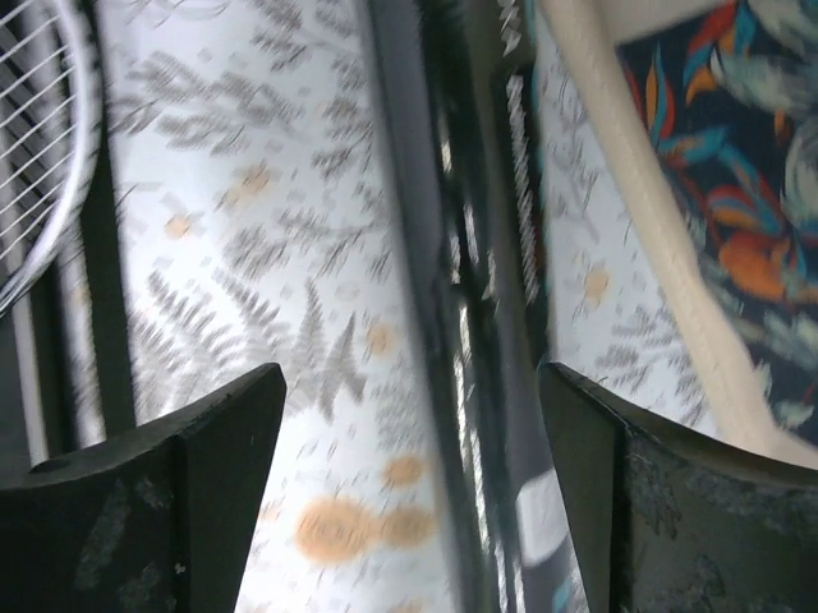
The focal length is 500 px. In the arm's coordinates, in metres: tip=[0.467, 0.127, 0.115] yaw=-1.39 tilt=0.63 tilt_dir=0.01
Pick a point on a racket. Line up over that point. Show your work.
Racket: pixel (49, 77)
Where the gripper would land: (385, 300)
Offset right in the image ~ -0.130 m
Offset up in the image ~ 0.099 m
Image right, in the arm's axes = (cos(yaw), sin(yaw)) = (cos(-1.39), sin(-1.39)) = (0.180, -0.984)
Image up, in the arm's axes = (-sin(yaw), cos(yaw)) = (0.984, 0.180)
Move = offset right * image right + offset up * image up = -0.130 * (0.180, -0.984) + 0.099 * (0.984, 0.180) = (0.074, 0.146) m
Goal = tip + move = (0.467, 0.127) + (0.074, 0.146) = (0.541, 0.273) m
Length of the move = sqrt(0.074**2 + 0.146**2) = 0.164 m
Lined up to begin with (within 0.02 m)? 0.164 >= 0.02, so no
